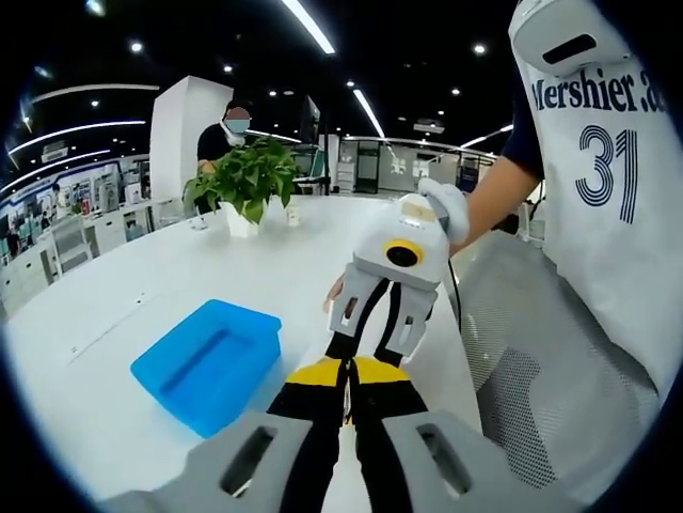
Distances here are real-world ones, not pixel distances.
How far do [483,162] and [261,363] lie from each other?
6.615 m

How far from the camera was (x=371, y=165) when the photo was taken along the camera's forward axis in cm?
534.9

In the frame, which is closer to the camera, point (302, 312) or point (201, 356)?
point (201, 356)

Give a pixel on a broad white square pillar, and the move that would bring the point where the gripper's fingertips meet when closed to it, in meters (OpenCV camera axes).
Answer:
(176, 128), offset (-2.164, -1.700, 1.800)

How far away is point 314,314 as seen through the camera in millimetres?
351

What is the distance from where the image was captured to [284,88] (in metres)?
3.179

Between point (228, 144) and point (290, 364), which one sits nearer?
point (290, 364)

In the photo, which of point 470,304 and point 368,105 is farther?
point 368,105

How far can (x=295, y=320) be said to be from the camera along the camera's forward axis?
1.096 ft

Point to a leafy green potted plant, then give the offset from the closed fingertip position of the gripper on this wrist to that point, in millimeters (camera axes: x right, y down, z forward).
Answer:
[248, 176], offset (-274, -281, 441)

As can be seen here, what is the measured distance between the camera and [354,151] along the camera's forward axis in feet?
17.320

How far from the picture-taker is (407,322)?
179 millimetres

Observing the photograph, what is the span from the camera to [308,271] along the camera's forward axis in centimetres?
49.5

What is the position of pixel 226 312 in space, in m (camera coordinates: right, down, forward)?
(-0.163, 0.076, 0.272)

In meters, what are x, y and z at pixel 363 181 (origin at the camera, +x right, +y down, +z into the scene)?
(0.456, -1.948, 5.540)

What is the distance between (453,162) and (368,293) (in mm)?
6157

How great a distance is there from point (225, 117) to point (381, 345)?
1.689 metres

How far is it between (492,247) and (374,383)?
0.380 m

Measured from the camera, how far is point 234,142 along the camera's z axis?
1.300 m
